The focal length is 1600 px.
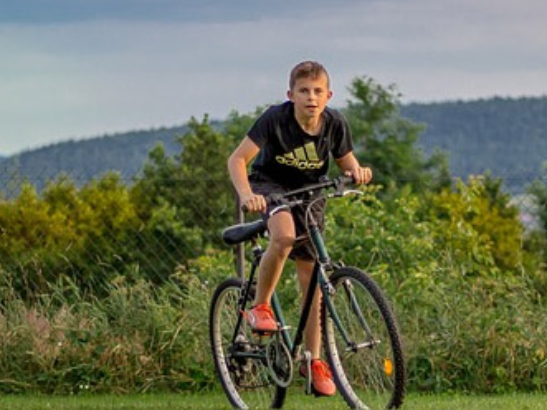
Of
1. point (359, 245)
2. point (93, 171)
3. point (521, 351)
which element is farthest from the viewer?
point (93, 171)

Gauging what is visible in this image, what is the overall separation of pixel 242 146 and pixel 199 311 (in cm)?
282

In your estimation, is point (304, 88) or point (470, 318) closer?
point (304, 88)

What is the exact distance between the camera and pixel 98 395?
1020 cm

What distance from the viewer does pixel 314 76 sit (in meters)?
8.00

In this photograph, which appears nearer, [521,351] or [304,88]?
[304,88]

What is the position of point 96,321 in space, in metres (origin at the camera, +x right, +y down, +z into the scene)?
(-1.19, 0.79, 10.81)

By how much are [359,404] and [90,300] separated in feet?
15.7

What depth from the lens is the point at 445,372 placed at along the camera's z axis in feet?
33.8

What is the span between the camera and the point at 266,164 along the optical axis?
8.23 m

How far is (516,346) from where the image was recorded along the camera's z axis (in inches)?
408

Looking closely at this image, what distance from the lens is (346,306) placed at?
8194mm

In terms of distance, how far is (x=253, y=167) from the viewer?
8373mm

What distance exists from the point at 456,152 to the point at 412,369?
64.7 metres

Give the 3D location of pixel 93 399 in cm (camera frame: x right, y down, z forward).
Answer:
(-111, 120, 988)

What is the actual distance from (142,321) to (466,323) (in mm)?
2140

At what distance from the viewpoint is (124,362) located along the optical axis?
10.4m

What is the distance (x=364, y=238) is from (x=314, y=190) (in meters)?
6.72

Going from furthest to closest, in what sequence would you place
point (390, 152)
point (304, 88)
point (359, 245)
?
1. point (390, 152)
2. point (359, 245)
3. point (304, 88)

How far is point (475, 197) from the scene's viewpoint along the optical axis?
57.7ft

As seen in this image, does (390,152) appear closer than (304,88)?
No

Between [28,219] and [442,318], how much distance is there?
14.1m

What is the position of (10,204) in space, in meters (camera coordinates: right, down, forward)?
(-3.88, -0.01, 23.63)
